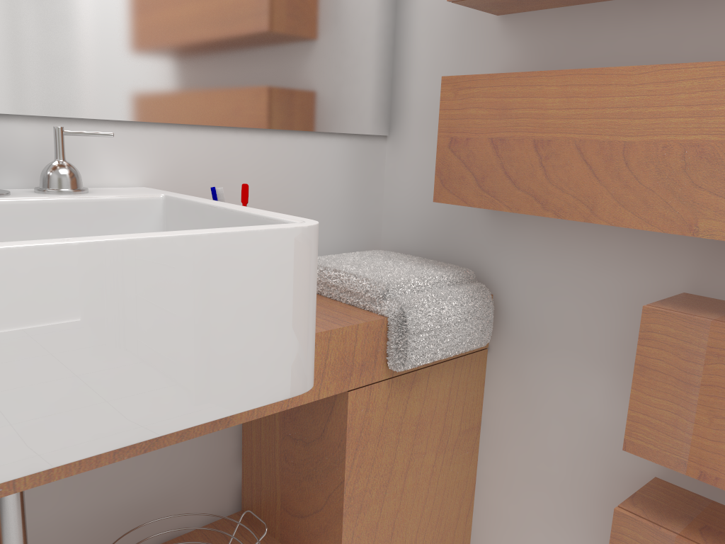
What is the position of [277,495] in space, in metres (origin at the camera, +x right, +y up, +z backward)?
(-0.18, -0.48, -1.35)

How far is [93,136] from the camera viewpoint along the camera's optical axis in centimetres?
101

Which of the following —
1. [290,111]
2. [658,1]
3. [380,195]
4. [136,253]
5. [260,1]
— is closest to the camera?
[136,253]

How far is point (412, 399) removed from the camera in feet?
4.13

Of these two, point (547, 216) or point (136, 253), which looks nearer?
point (136, 253)

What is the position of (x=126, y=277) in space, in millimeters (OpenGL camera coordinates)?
(-232, -5, -618)

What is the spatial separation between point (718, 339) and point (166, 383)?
2.49 feet

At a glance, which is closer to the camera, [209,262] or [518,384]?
[209,262]

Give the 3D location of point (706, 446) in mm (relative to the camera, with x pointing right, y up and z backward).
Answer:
(510, -259, -930)

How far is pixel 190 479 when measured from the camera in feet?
4.47

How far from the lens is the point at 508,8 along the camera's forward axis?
4.03 feet

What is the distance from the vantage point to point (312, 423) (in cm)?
122

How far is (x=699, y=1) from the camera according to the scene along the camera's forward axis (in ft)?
3.35

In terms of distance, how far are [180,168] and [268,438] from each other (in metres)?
0.59

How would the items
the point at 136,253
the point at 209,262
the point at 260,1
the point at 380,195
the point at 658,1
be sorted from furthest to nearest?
the point at 380,195 → the point at 260,1 → the point at 658,1 → the point at 209,262 → the point at 136,253

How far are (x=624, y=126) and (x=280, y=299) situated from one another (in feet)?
1.99

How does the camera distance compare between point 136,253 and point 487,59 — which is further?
point 487,59

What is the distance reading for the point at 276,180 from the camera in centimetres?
137

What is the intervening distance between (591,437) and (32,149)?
1.15 m

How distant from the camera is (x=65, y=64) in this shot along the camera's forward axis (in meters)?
1.04

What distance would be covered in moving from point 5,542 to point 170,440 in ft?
0.86

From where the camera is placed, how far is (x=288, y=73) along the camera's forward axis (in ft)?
4.38

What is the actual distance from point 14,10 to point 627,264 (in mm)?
1116
